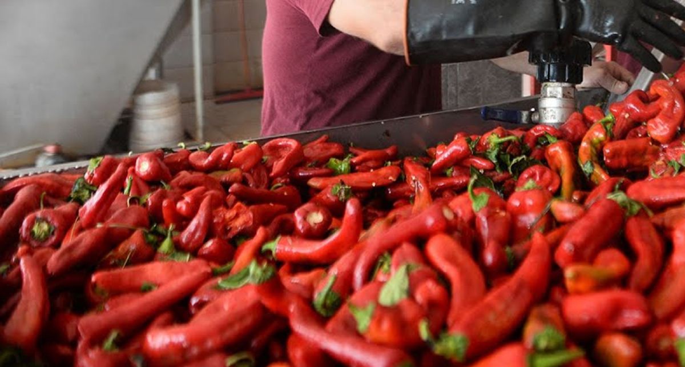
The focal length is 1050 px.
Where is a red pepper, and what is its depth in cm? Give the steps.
Location: (140, 307)
Edges: (81, 335), (210, 273)
Span in pixels = sqrt((210 - 81)^2 + (335 - 273)^2) = 143 px
True span: about 14.0 cm
Distance = focal length * true span / span in pixels = 1050 * 14.0 / 143 = 102.8 cm
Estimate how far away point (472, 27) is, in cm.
138.8
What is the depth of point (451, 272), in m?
0.973
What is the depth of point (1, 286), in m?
1.090
